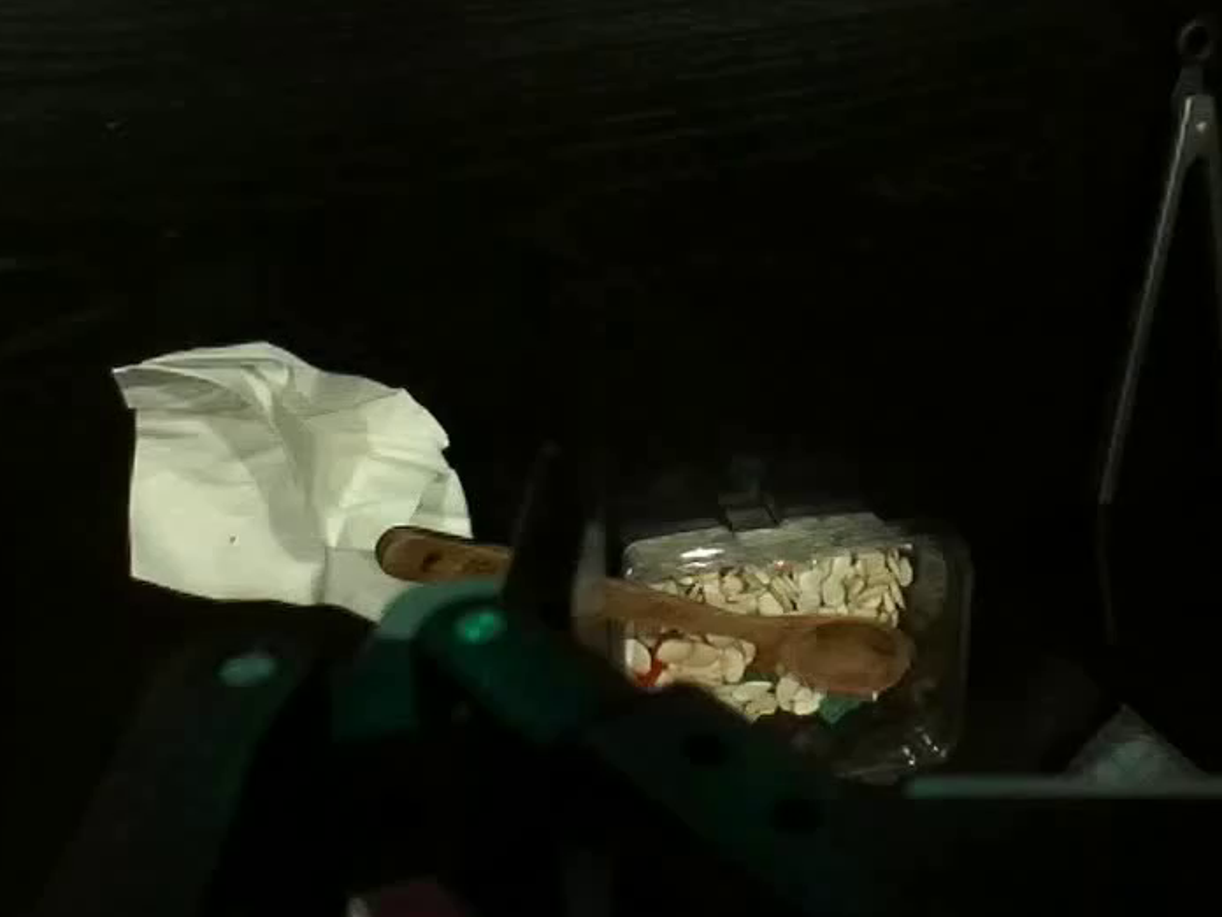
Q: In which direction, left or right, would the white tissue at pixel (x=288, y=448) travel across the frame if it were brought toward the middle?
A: right
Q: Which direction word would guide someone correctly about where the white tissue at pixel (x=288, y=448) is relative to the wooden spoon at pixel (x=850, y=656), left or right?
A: left
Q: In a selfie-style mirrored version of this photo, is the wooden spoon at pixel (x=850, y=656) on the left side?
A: yes
